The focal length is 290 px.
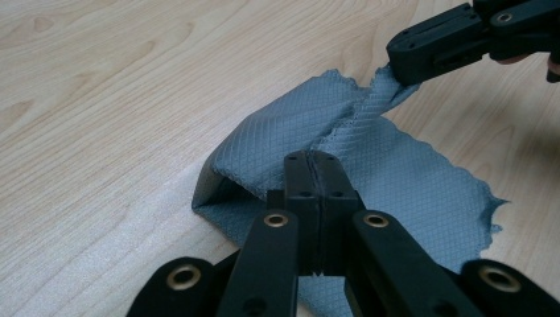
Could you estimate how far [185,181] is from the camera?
15.7cm

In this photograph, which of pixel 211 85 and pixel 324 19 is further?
pixel 324 19

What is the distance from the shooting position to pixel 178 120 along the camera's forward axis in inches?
6.87

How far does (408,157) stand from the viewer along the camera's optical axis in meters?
0.184

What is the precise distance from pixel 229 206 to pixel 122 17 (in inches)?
6.76

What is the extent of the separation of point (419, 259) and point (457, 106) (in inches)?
7.94

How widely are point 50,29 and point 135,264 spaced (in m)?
0.175

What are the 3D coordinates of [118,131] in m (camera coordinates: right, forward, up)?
(-0.094, 0.165, 0.016)

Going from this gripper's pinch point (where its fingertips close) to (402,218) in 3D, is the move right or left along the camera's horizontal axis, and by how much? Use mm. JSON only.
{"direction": "right", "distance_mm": 60}

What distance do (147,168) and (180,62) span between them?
8.3 cm

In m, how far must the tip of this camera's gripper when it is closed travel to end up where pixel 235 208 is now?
0.046

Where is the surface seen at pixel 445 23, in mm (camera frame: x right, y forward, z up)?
(79, 136, 65)

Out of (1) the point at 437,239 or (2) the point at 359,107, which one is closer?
(2) the point at 359,107

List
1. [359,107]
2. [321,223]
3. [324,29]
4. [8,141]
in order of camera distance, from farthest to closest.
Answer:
[324,29], [8,141], [359,107], [321,223]

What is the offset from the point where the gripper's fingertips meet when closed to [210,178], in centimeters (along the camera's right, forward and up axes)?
(-3.8, 0.2, -0.1)

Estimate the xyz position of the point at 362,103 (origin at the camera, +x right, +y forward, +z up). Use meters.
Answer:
(0.038, 0.131, 0.025)

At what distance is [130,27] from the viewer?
0.680 ft

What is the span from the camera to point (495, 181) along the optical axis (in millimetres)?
188

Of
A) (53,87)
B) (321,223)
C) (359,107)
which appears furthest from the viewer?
(53,87)

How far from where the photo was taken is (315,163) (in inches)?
3.76

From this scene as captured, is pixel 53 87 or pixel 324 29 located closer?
pixel 53 87

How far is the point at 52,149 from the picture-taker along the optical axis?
0.506 ft

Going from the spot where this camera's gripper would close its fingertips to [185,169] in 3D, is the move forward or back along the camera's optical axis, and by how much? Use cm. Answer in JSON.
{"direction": "forward", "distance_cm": 4.6}

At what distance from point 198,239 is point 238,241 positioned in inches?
0.93

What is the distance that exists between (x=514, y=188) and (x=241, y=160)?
191 mm

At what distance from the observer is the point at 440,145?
19.5 centimetres

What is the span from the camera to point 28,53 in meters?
0.182
